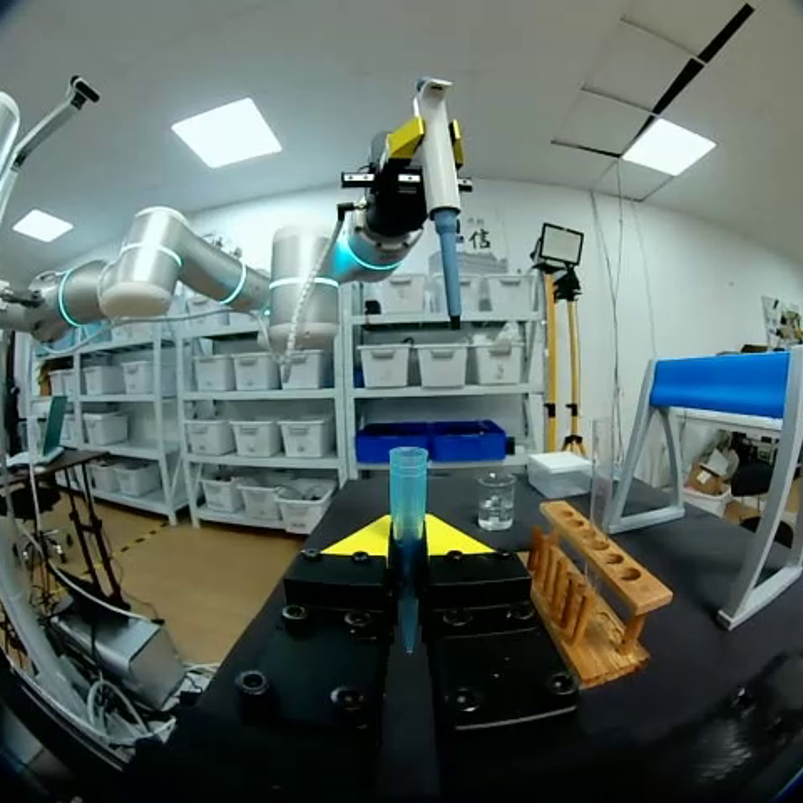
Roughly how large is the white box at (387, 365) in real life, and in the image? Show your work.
Physical size ≈ 25.0 cm
Opposite edges: (361, 367), (406, 365)
Size in the image = sqrt((406 - 361)^2 + (367 - 365)^2) = 45 px
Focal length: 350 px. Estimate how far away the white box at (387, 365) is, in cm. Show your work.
Distance = focal length * physical size / size in the image = 350 * 25.0 / 45 = 194.4 cm
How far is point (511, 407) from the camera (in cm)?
251.4
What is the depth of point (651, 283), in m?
2.470
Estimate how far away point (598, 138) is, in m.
1.718
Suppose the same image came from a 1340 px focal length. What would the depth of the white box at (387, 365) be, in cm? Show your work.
Distance = focal length * physical size / size in the image = 1340 * 25.0 / 45 = 744.4 cm
